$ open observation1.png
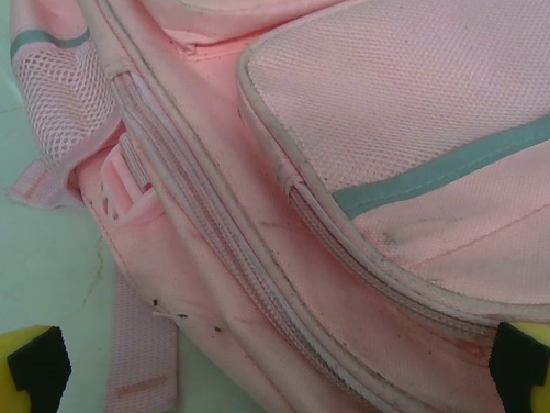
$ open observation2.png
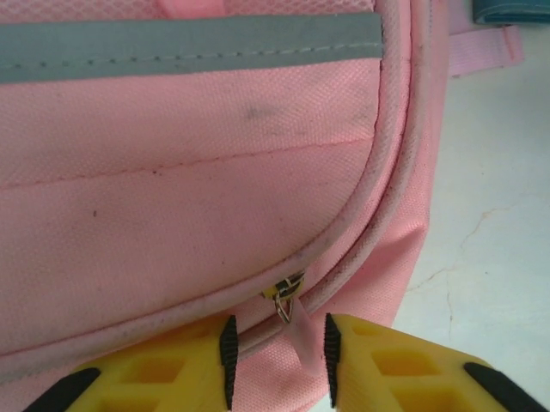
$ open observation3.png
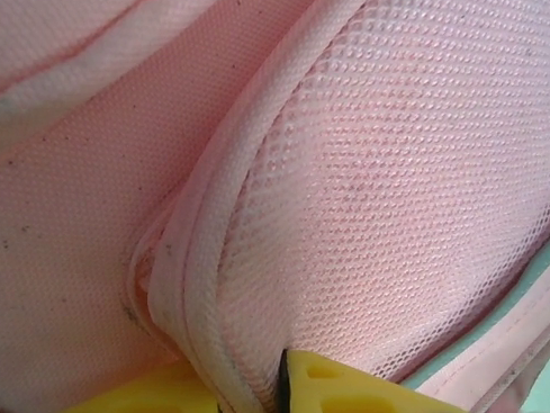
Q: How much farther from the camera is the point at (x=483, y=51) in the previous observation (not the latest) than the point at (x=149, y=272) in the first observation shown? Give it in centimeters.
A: 5.8
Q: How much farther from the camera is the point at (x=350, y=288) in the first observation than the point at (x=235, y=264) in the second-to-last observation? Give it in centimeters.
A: 3.9
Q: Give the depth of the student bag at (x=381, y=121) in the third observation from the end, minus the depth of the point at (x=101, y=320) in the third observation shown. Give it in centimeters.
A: 5.4
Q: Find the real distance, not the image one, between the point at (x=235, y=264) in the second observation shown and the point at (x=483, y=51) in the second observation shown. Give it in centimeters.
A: 24.4
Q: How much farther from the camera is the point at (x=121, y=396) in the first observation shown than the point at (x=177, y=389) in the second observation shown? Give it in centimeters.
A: 9.7
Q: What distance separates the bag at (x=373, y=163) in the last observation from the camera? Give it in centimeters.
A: 8.6
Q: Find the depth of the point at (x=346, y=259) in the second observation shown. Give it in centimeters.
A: 10.0
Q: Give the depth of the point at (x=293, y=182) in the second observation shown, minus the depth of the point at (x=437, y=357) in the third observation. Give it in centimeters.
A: -3.5
